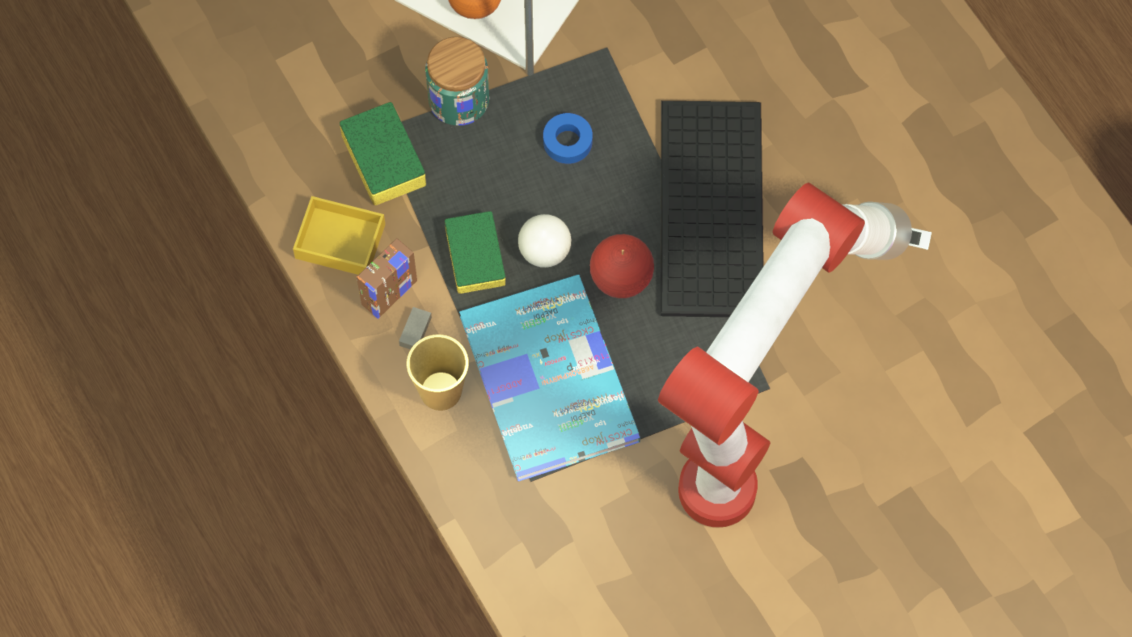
what depth is the box at [387, 278] at
Around 3.07 metres
How far away does the book at [549, 377] sit from the point where this was shot?
Around 3.09 metres
Estimate the distance from the camera to the point at [358, 419].
Around 3.92 metres
Tell me whether the sponge at [475, 252] is closer to the camera than the point at [14, 450].
Yes
Is the point at [339, 453] nearer the camera than the ball at [544, 240] is?
No
How far are the point at [14, 450] and the box at [387, 278] from each other?
Around 1.08 metres
